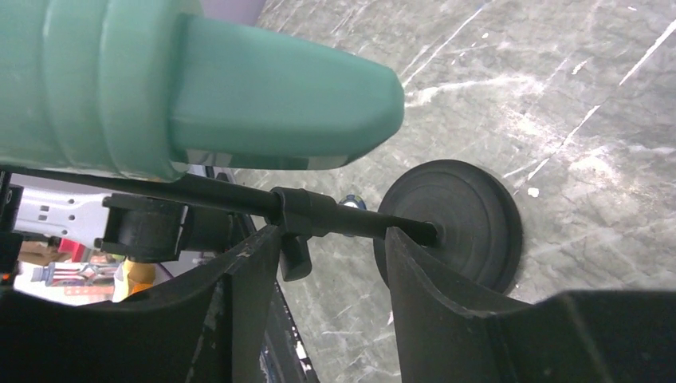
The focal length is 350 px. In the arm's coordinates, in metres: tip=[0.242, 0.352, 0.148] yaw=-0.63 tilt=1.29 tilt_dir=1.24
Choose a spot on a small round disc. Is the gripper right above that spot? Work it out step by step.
Small round disc: pixel (446, 195)
Spot straight below the gripper: (472, 255)
Gap right in the picture ≈ -0.014 m
Gap up in the picture ≈ 0.045 m
Picture right, in the arm's axes = (cos(yaw), sin(yaw)) = (cos(-0.63), sin(-0.63)) = (0.808, -0.589)
Picture up, in the arm's axes = (-sin(yaw), cos(yaw)) = (0.589, 0.808)
Move = gap right × picture right + gap up × picture up = -0.014 × (0.808, -0.589) + 0.045 × (0.589, 0.808) = (0.015, 0.045) m
Target = tip + move = (0.242, 0.352) + (0.015, 0.045) = (0.257, 0.397) m
Distance to move = √(0.015² + 0.045²) = 0.047 m
Lined up (within 0.02 m)? 0.047 ≥ 0.02, so no
